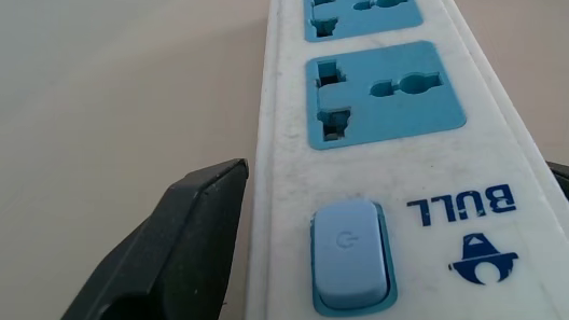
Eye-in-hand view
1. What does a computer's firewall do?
It monitors network traffic and blocks connections that its rules don't allow.
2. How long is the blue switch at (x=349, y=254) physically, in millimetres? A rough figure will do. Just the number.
18
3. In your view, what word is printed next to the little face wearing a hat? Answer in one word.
BULL
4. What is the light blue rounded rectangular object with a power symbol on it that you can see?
It is a power switch.
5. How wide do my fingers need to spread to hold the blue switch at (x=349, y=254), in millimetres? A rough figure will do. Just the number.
12
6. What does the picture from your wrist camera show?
A white power strip with blue socket panels, a light blue power button and dark blue printing lies on a plain pale surface, with black gripper fingers at the edges of the view.
